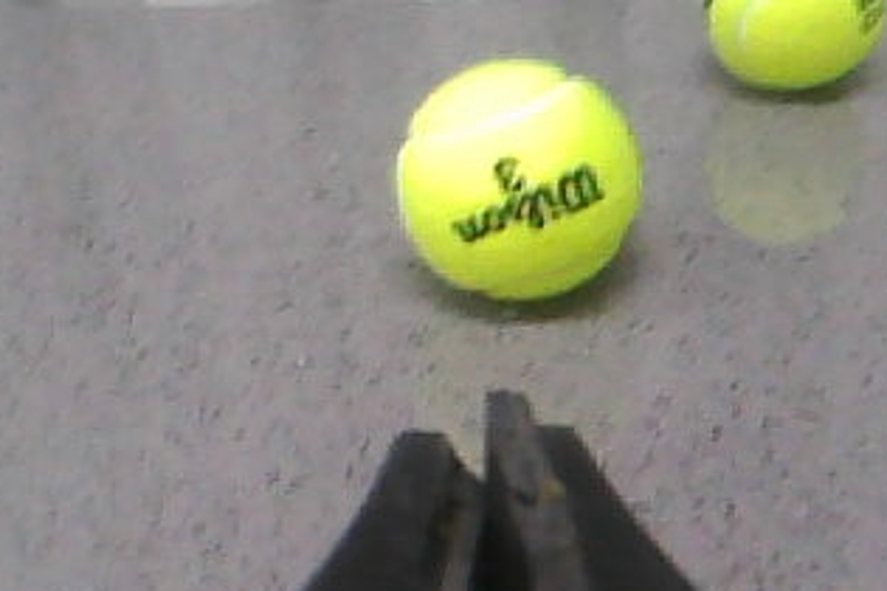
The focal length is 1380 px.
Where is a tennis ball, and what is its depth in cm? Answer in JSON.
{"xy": [516, 170], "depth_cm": 37.4}
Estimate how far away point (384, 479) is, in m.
0.112
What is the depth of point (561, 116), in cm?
38.0
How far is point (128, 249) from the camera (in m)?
0.456
